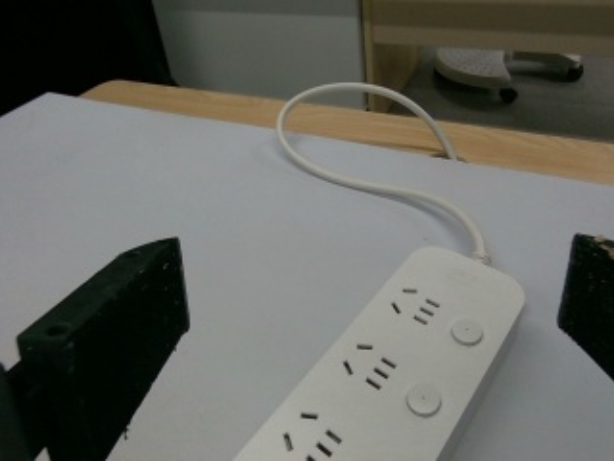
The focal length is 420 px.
[INFO] nearest to cam (the power strip at (409, 367)|the surface at (355, 72)): the power strip at (409, 367)
[INFO] the surface at (415, 150) vs the surface at (196, 87) farther: the surface at (196, 87)
